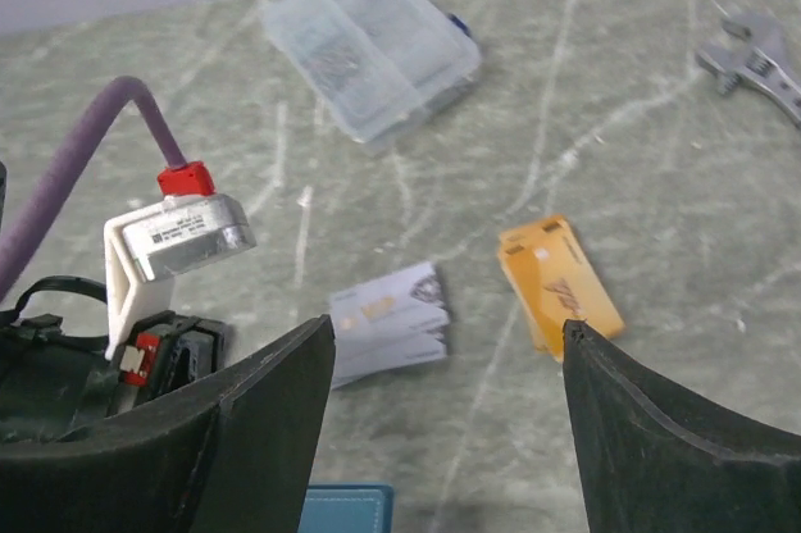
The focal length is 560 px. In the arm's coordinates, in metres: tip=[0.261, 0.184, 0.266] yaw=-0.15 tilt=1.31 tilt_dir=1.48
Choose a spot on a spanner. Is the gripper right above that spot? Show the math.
Spanner: pixel (755, 65)
Spot straight below the gripper: (536, 447)
Offset right in the picture ≈ 0.197 m
Offset up in the picture ≈ 0.296 m
Picture right, in the arm's axes = (cos(yaw), sin(yaw)) = (cos(-0.15), sin(-0.15)) = (0.989, -0.149)
Picture up, in the arm's axes = (-sin(yaw), cos(yaw)) = (0.149, 0.989)
Move = offset right * picture right + offset up * picture up = 0.197 * (0.989, -0.149) + 0.296 * (0.149, 0.989) = (0.239, 0.263) m
Target = tip + move = (0.261, 0.184) + (0.239, 0.263) = (0.500, 0.447) m
Length of the move = sqrt(0.239^2 + 0.263^2) = 0.355 m
Lined up (within 0.02 m)? 0.355 >= 0.02, so no
